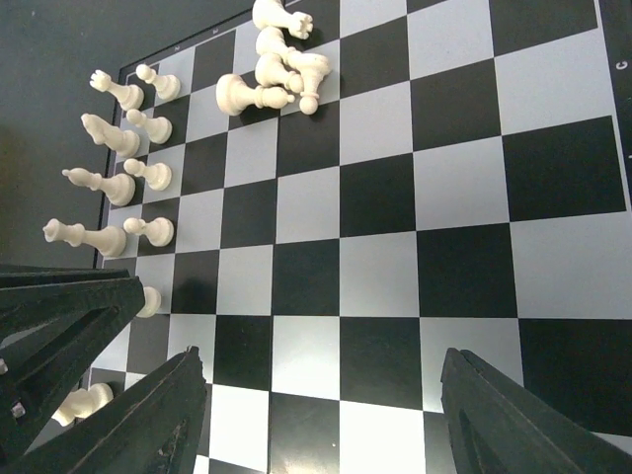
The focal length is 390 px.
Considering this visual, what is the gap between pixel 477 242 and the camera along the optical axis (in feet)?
0.435

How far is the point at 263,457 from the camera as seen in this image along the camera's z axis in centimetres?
15.8

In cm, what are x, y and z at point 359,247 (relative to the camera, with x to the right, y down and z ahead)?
(1.9, 0.4, 15.3)

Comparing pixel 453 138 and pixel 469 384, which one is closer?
pixel 469 384

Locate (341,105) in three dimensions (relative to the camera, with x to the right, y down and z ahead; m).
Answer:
(0.013, -0.059, 0.170)

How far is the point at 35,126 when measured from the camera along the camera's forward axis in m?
0.352

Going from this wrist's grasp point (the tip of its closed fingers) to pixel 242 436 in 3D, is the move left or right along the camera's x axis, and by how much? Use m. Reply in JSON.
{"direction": "left", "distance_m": 0.033}

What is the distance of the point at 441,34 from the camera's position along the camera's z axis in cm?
15.3

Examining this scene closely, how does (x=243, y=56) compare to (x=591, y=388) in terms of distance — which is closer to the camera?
(x=591, y=388)

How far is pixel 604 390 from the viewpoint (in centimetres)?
10.9

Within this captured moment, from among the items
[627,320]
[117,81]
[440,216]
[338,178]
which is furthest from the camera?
[117,81]

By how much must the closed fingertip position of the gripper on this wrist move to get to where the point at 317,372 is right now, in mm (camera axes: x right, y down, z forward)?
(-1, 20, 57)

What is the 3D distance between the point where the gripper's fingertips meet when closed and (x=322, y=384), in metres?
0.060

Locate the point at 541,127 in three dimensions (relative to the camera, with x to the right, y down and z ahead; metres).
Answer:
(0.078, -0.037, 0.129)

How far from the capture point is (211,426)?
17.3 cm

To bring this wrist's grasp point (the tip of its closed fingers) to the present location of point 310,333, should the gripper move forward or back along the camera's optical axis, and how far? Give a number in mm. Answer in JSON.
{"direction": "forward", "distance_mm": 62}

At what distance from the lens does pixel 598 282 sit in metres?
0.114

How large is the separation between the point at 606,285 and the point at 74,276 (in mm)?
199

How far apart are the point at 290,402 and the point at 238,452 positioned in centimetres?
3.5

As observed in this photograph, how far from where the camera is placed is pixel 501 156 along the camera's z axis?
134mm

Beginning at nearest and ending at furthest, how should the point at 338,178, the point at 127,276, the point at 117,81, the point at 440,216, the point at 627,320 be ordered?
the point at 627,320 < the point at 440,216 < the point at 338,178 < the point at 127,276 < the point at 117,81

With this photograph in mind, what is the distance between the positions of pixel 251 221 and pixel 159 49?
176 millimetres

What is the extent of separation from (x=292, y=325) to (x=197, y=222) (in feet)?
0.255

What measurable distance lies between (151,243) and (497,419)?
0.186 meters

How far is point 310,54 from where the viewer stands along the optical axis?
0.169 m

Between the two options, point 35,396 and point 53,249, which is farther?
point 53,249

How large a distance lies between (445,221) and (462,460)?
8.0 cm
